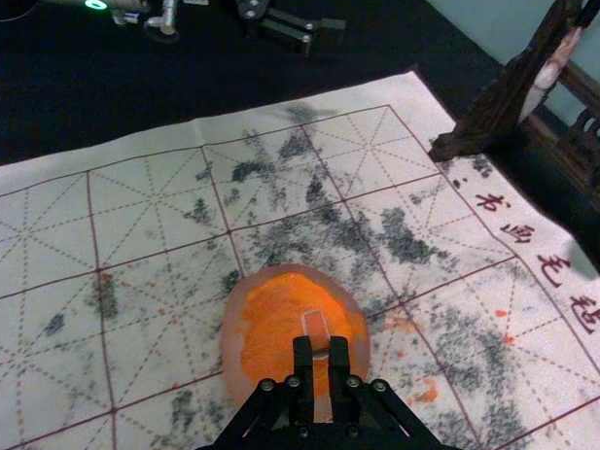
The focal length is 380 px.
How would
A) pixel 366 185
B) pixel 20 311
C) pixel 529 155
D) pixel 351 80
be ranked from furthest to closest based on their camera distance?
pixel 351 80 > pixel 529 155 > pixel 366 185 > pixel 20 311

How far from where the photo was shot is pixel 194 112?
0.377 metres

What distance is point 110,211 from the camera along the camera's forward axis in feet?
1.000

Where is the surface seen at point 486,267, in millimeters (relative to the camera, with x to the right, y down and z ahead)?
(138, 32, 282)

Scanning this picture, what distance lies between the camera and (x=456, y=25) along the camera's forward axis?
0.487 m

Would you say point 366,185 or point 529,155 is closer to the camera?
point 366,185

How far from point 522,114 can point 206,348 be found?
0.290 m

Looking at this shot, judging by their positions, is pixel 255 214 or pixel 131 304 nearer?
pixel 131 304

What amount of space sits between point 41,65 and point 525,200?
1.648 ft

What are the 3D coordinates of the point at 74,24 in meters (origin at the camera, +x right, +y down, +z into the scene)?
(-0.270, -0.240, 0.455)

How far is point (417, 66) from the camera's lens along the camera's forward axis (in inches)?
17.05

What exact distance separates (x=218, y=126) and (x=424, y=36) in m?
0.291

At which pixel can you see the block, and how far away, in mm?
(314, 325), 165 mm

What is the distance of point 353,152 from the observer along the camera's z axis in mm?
354

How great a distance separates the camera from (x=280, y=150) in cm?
35.4

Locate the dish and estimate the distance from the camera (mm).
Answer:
[233,333], 240 mm

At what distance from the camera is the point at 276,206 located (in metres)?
0.316

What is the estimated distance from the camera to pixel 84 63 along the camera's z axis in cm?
41.4

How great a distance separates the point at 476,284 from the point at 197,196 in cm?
22.5
